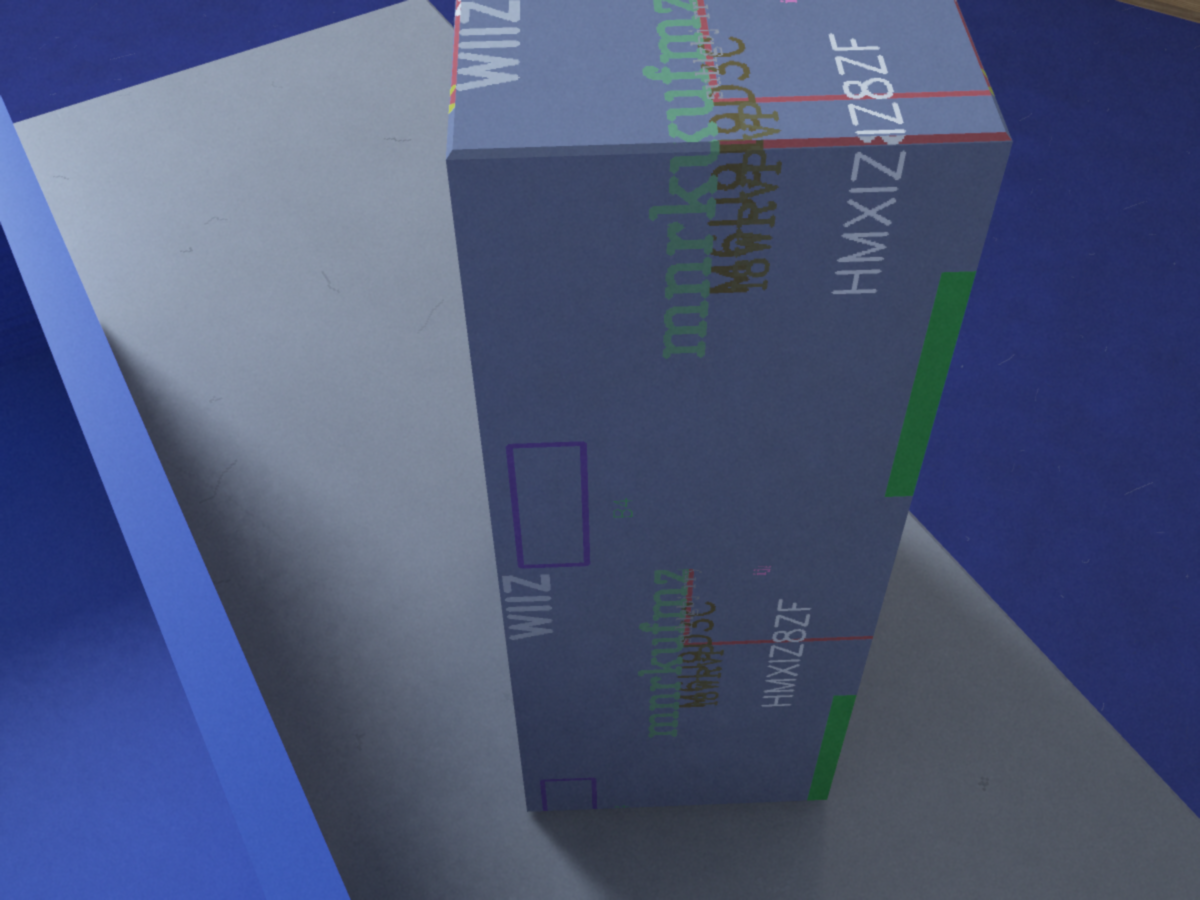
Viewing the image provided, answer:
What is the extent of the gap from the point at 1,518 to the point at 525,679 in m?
0.165

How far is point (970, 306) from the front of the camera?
1.419 m

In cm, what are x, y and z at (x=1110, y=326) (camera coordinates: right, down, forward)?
(55.1, -13.3, 139.7)

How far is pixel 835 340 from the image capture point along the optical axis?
0.555 ft

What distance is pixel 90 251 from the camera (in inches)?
15.47

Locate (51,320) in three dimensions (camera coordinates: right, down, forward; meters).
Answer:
(-0.112, -0.027, 0.266)

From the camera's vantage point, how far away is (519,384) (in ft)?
0.569

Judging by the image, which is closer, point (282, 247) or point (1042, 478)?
point (282, 247)

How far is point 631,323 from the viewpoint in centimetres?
16.6

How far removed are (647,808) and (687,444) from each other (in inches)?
4.71

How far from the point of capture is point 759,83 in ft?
0.500

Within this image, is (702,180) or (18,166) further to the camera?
(18,166)

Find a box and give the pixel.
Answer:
(707, 363)

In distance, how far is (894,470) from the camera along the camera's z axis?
7.50 inches

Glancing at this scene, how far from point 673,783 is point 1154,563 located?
1.055 metres

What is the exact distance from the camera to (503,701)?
0.960 ft

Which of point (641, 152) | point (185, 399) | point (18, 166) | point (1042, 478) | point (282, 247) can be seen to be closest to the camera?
point (641, 152)

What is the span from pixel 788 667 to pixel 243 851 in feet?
0.397
